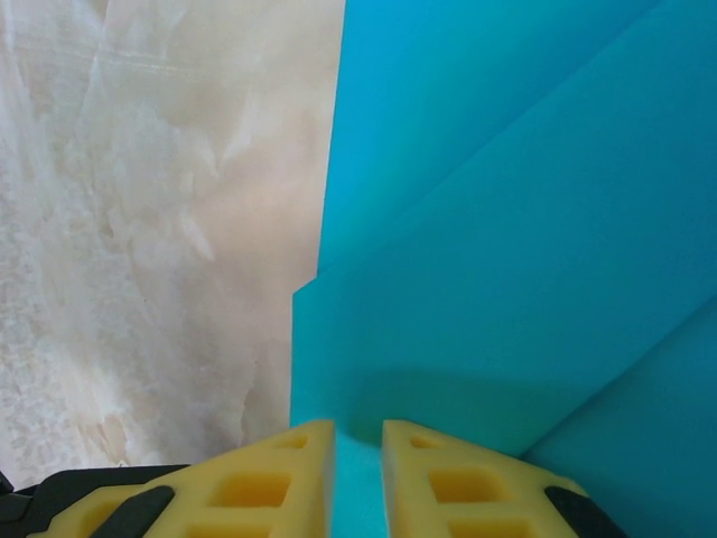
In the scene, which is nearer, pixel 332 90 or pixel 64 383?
pixel 332 90

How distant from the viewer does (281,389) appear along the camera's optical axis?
4.59 inches

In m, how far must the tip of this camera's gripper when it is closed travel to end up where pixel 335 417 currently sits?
0.010

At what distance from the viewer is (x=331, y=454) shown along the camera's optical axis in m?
0.081

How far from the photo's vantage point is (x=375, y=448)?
0.094 metres

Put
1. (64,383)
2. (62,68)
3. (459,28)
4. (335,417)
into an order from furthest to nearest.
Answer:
1. (64,383)
2. (62,68)
3. (335,417)
4. (459,28)

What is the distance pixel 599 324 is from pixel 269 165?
0.250 feet

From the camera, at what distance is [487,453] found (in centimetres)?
7.3

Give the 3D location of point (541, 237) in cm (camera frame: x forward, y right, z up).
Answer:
(6.5, 2.7, 0.5)

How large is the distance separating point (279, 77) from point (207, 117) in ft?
0.098

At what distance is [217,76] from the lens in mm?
110

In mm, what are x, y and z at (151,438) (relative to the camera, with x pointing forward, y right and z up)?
(181, -86, -68)

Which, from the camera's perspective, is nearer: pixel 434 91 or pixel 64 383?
pixel 434 91

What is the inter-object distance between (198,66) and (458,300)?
9.2cm

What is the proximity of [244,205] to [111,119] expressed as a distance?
7.9 centimetres

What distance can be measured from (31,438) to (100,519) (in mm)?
308

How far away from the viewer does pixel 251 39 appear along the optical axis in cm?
10.0

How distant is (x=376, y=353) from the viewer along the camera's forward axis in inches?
3.52

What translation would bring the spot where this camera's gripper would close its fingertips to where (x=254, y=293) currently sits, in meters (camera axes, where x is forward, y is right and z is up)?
(0.023, -0.028, 0.030)

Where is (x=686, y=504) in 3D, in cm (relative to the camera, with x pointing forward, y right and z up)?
(6.0, 4.5, -3.2)

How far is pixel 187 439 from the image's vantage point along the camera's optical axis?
16.0cm

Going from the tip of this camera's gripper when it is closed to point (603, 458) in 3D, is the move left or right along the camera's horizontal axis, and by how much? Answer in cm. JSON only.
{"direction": "right", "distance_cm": 3.6}

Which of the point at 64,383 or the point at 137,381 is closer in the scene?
the point at 137,381

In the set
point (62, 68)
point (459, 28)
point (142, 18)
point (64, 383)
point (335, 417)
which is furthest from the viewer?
point (64, 383)

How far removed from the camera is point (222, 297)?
12.7cm

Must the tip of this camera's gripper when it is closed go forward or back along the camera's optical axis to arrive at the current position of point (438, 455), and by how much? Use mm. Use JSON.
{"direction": "back", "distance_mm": 21}
